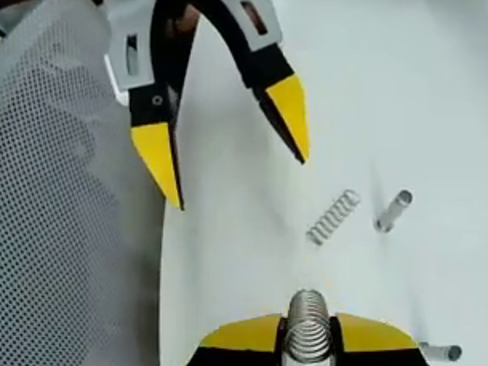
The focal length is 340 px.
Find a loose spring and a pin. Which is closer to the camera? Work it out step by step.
Loose spring: pixel (332, 216), depth ≈ 27.7 cm
Pin: pixel (392, 211), depth ≈ 24.1 cm
Compare the depths: 24.1 < 27.7
Closer to the camera: pin
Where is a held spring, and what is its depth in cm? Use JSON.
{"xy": [311, 328], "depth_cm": 10.8}
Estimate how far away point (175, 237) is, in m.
0.265
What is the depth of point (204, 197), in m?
0.283
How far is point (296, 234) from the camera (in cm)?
27.1
